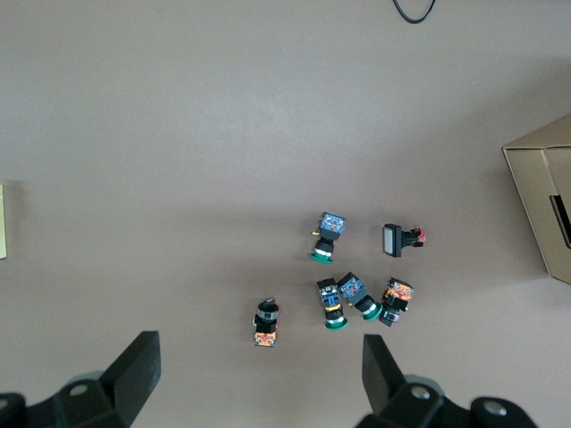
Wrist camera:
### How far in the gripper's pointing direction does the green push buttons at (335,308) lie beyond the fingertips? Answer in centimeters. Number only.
37.6

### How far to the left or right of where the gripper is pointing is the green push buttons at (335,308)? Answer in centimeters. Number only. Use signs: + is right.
9.1

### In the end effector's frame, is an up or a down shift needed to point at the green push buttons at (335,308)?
down

